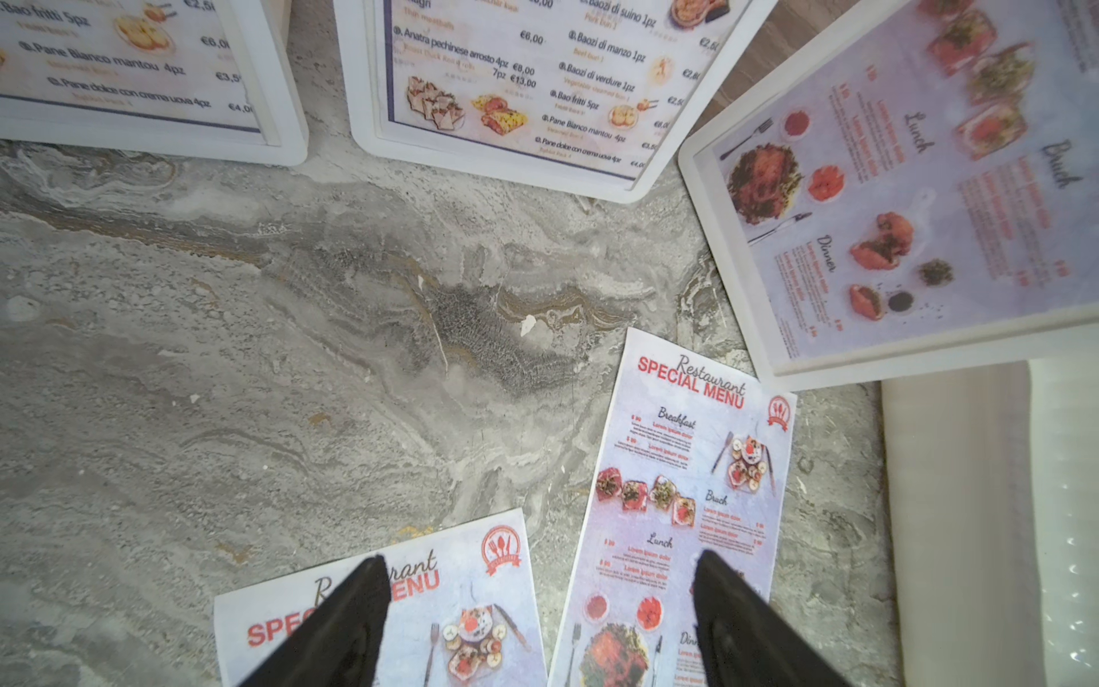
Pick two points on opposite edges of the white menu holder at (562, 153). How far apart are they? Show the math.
Real span ≈ 16.8 cm
Opposite edges: (348, 101), (708, 101)
Span in pixels = 708 − 348 = 360 px
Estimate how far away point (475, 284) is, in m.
0.21
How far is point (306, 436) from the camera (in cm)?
18.1
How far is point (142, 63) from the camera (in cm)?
14.2
